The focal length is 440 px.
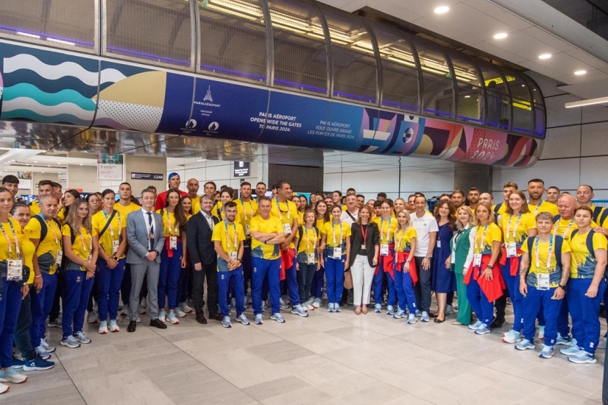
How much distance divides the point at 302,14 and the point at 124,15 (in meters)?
3.28

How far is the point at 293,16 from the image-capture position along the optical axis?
7.62 meters

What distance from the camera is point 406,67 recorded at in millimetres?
9192

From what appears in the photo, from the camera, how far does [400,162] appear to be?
12.8 meters

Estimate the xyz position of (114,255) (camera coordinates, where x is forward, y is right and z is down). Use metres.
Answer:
(5.87, -2.68, 0.74)

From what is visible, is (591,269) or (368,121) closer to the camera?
(591,269)

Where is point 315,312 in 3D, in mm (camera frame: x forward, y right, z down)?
(7511, 139, 1886)

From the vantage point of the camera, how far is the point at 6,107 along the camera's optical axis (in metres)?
4.74

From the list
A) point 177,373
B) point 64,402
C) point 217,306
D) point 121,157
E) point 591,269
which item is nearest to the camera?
point 64,402

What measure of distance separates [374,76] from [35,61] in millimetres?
5789

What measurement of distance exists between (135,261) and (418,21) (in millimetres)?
6306

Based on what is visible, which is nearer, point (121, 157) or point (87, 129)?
point (87, 129)

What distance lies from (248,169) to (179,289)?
20.3 feet

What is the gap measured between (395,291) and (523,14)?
201 inches

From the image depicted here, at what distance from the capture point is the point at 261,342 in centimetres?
567

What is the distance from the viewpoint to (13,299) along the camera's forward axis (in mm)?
4020

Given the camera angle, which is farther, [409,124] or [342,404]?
[409,124]

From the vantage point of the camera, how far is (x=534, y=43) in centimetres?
918

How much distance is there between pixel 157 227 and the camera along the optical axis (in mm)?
6105

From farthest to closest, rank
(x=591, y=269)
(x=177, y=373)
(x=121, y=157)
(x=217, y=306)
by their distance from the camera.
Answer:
1. (x=121, y=157)
2. (x=217, y=306)
3. (x=591, y=269)
4. (x=177, y=373)

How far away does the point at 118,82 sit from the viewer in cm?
545

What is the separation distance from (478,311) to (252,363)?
3.75m

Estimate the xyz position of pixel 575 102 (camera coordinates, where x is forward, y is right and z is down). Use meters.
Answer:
(10.98, 6.13, -2.27)
